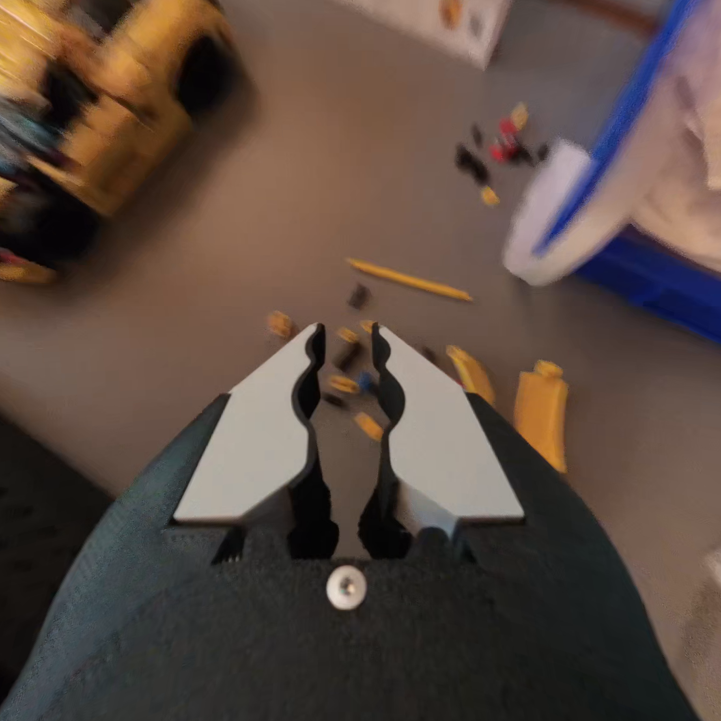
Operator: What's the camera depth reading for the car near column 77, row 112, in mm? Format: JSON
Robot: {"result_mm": 223}
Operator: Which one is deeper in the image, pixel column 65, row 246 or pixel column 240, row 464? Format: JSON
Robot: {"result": "pixel column 65, row 246"}
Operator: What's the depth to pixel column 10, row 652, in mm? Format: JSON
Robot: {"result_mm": 182}
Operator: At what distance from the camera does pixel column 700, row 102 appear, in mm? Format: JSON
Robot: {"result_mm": 175}
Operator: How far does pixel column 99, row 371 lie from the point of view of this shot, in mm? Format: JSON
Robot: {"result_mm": 233}
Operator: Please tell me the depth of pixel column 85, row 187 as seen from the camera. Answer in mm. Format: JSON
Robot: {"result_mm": 223}
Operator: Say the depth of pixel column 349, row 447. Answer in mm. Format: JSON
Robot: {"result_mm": 217}
